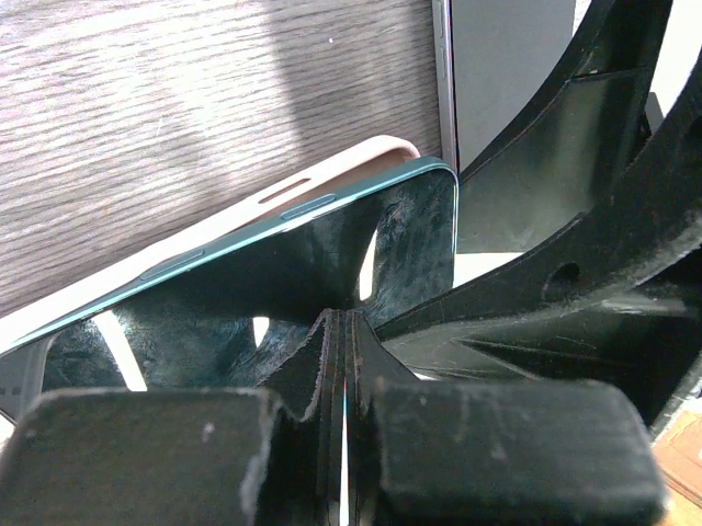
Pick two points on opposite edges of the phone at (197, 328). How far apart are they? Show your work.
Actual size ≈ 14.9 cm
Opposite edges: (6, 413), (456, 215)
Size in the image = √((456 − 6)² + (413 − 215)²) = 492 px
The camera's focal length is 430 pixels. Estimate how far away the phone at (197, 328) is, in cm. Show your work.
Depth = focal length × actual size / size in the image = 430 × 14.9 / 492 = 13.0 cm
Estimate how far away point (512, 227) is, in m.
0.161
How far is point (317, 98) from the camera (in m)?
0.138
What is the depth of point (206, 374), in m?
0.138
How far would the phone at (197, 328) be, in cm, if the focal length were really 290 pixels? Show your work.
Depth = focal length × actual size / size in the image = 290 × 14.9 / 492 = 8.8 cm
